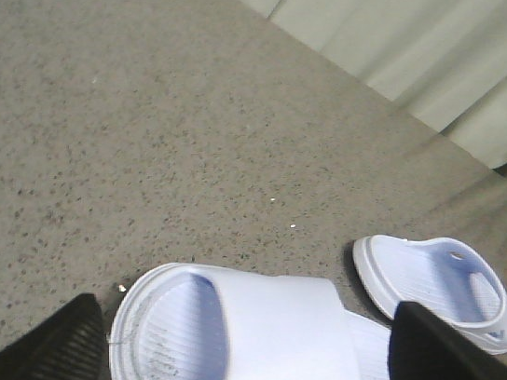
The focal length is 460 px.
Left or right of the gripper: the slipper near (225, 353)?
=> Confirmed: left.
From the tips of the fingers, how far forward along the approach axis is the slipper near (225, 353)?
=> Something like 82 mm.
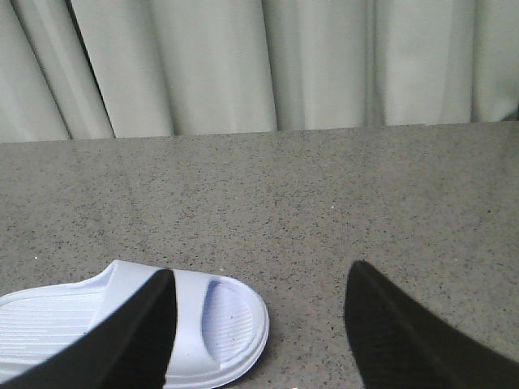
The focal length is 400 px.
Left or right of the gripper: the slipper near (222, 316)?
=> Confirmed: left.
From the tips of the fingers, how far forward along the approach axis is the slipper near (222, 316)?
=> Something like 166 mm.
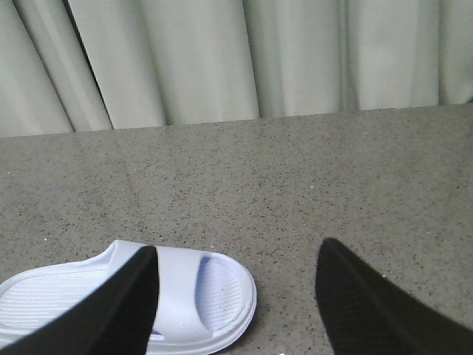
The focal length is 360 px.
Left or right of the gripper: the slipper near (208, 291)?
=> Confirmed: left.
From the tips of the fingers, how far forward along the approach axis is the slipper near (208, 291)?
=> Something like 165 mm.
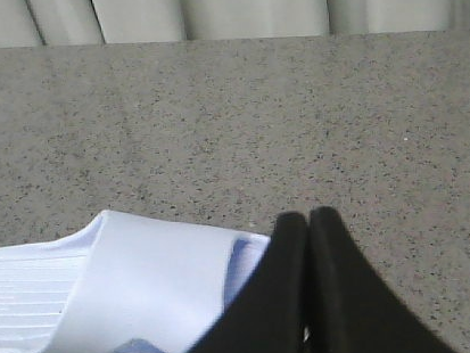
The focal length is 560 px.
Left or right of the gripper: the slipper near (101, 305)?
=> Confirmed: left.
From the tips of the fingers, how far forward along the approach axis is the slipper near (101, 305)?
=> Something like 127 mm.
